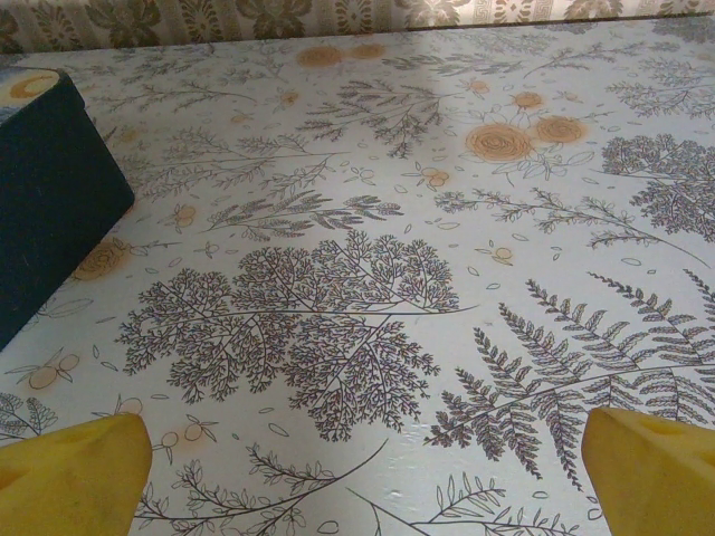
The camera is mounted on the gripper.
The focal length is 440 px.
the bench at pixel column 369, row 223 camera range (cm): 23
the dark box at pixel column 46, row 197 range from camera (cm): 20
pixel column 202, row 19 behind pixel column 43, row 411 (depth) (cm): 22
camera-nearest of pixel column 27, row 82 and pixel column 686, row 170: pixel column 27, row 82
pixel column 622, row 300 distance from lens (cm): 19
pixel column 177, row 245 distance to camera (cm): 23
